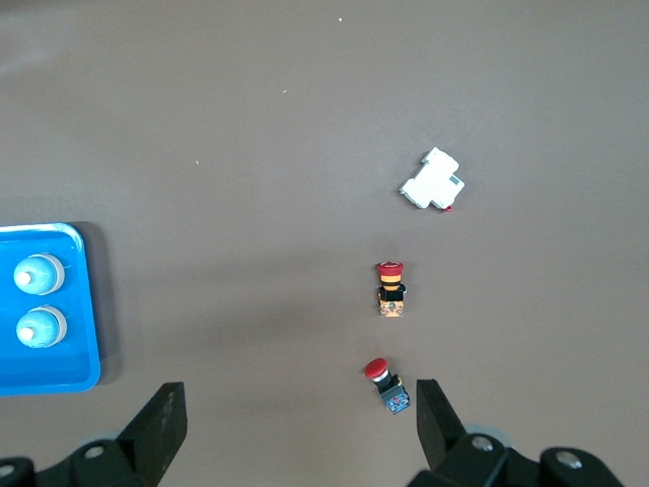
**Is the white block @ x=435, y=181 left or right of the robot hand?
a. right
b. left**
a

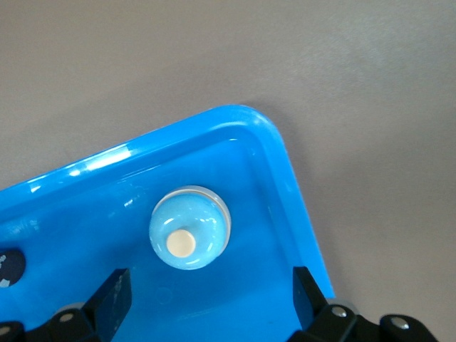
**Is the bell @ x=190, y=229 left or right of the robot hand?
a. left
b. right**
a

